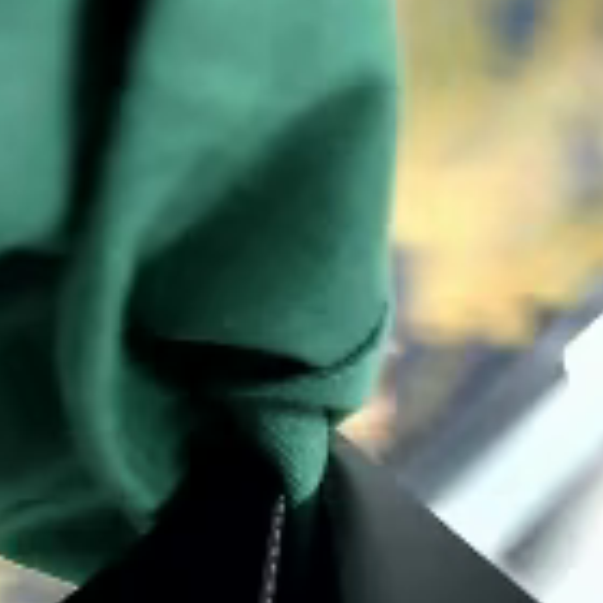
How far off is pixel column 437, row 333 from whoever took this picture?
43.5 cm.

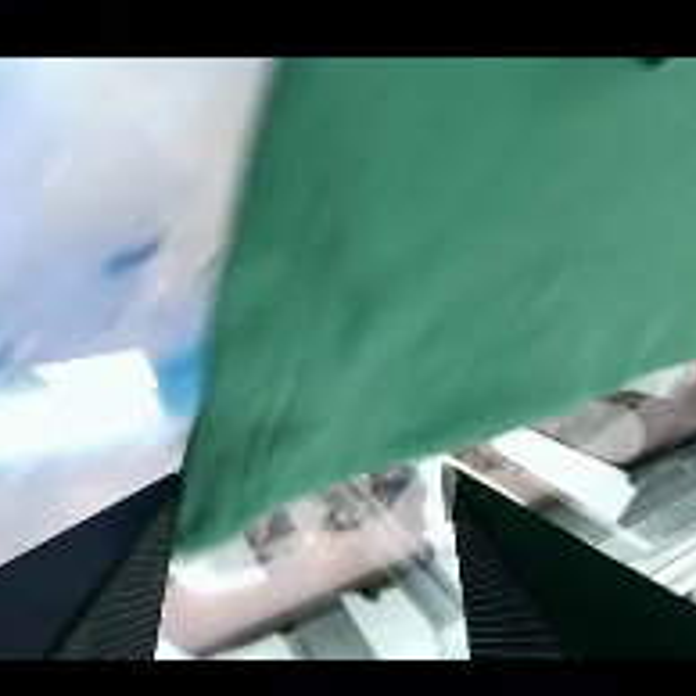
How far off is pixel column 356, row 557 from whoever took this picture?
29.0 cm.

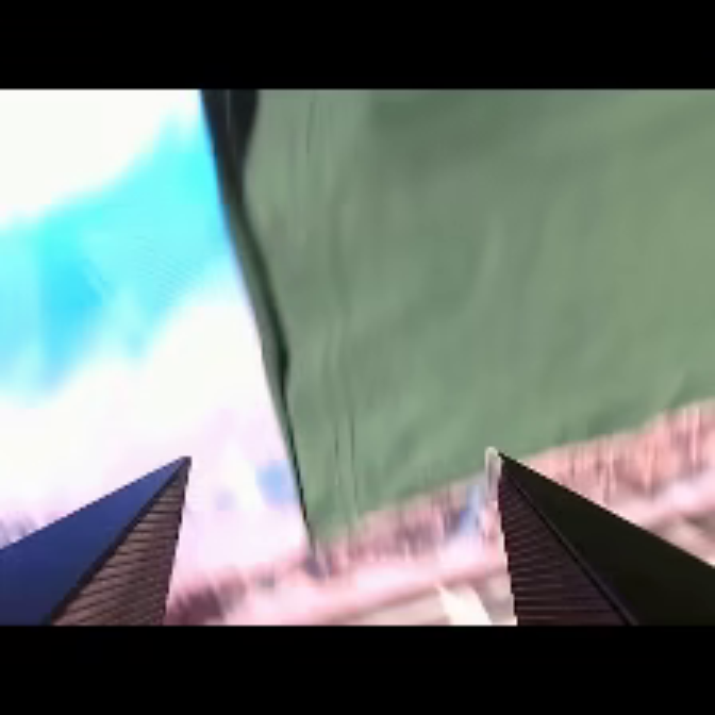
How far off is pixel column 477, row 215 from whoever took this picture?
25.8 cm.

